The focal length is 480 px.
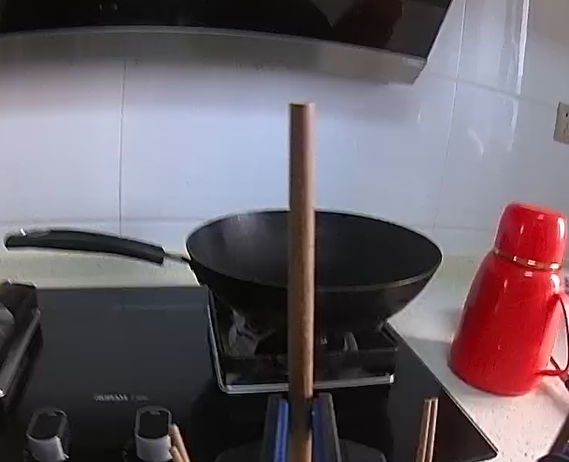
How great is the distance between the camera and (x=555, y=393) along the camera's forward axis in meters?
0.546

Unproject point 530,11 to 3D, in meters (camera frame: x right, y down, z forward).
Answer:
(0.516, -0.490, 0.849)

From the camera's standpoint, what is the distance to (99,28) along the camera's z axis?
598 millimetres

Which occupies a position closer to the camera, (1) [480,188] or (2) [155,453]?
(2) [155,453]

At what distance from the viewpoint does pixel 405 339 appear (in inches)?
26.64

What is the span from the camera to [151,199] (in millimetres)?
803

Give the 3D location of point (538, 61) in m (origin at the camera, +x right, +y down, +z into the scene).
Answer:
(0.542, -0.388, 0.887)

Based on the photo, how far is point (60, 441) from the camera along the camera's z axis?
1.180ft

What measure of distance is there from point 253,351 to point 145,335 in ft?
0.604

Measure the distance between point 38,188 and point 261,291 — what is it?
519mm

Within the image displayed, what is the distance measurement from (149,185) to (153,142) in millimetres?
75

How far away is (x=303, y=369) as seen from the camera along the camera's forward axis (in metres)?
0.121

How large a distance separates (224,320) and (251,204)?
12.72 inches

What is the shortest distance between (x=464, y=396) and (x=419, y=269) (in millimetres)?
172

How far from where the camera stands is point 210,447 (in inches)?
16.49

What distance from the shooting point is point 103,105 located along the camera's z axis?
28.98 inches

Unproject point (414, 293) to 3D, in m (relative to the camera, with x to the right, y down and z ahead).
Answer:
(0.140, 0.066, 0.496)

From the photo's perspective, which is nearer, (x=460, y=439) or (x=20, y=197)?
(x=460, y=439)

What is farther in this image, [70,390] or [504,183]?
[504,183]

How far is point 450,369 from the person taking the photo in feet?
1.973

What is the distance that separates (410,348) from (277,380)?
21.7 cm

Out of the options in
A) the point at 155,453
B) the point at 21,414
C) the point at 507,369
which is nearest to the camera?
the point at 155,453

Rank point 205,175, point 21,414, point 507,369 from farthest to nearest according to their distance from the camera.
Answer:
point 205,175, point 507,369, point 21,414
